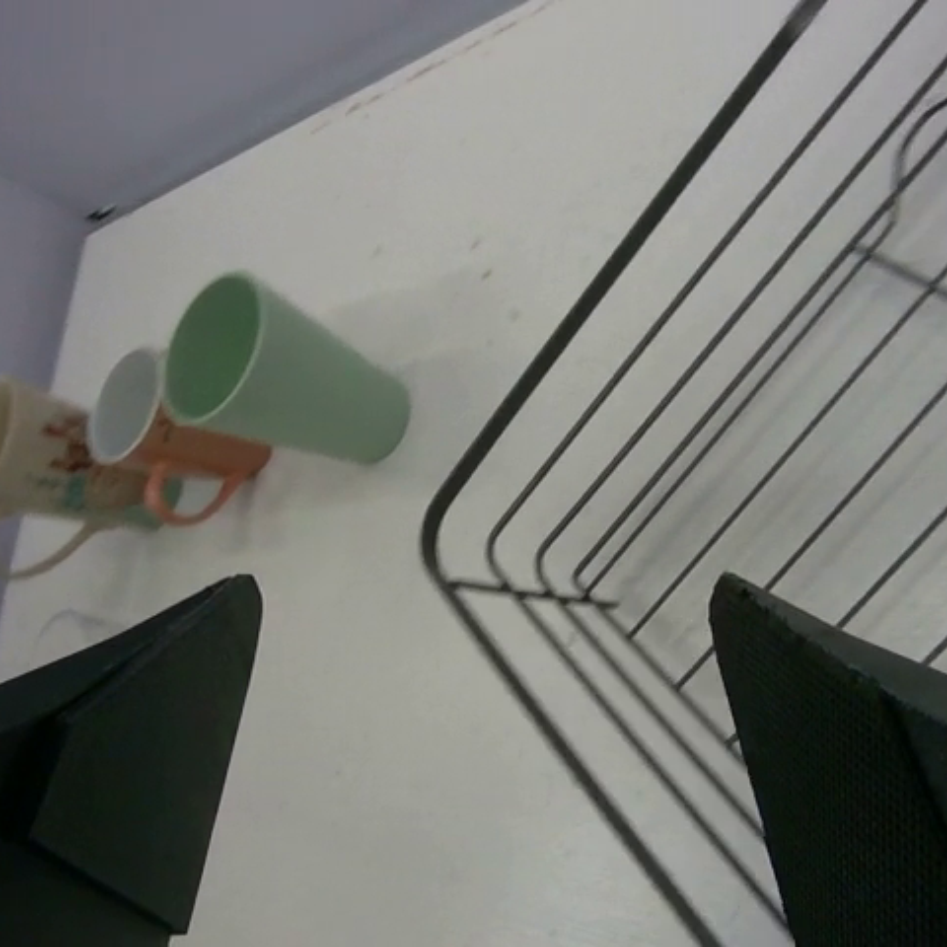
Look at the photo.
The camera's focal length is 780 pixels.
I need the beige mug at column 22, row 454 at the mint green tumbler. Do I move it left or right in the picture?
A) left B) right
B
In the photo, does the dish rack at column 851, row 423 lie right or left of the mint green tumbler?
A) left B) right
B
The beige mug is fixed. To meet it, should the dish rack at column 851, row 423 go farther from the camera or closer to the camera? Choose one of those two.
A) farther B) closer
A
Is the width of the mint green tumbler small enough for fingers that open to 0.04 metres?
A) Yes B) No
B
